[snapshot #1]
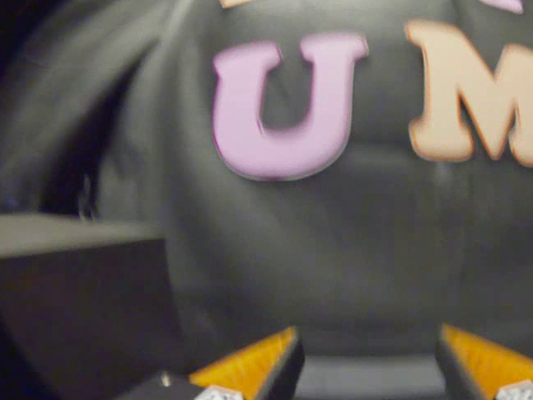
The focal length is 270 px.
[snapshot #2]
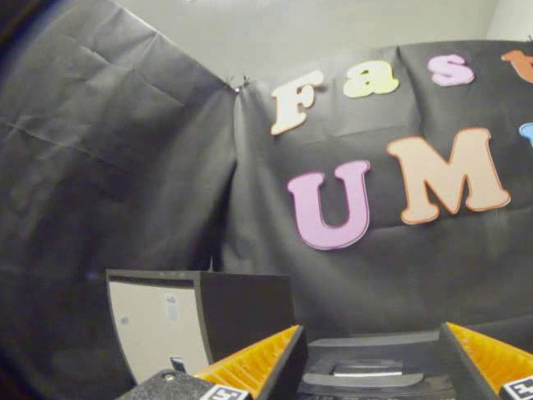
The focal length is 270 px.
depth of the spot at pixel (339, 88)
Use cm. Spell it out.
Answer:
One hundred eighteen centimetres.
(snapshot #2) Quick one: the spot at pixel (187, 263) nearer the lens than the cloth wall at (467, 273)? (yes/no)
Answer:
No.
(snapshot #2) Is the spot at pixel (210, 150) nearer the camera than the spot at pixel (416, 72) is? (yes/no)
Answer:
No.
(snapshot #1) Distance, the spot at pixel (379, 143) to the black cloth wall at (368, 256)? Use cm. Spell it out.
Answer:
Twenty-three centimetres.
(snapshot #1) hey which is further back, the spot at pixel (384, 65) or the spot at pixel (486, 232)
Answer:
The spot at pixel (384, 65).
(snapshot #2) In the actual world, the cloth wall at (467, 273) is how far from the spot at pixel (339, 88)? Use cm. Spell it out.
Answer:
One hundred nine centimetres.
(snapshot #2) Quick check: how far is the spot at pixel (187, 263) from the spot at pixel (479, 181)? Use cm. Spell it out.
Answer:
One hundred twenty-one centimetres.
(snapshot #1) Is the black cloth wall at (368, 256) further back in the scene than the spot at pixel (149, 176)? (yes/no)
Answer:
No.
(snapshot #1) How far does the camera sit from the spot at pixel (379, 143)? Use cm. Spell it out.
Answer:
Forty-three centimetres.
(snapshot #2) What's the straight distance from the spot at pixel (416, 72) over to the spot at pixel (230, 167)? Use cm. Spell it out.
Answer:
One hundred three centimetres.
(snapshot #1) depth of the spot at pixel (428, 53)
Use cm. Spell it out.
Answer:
Forty centimetres.
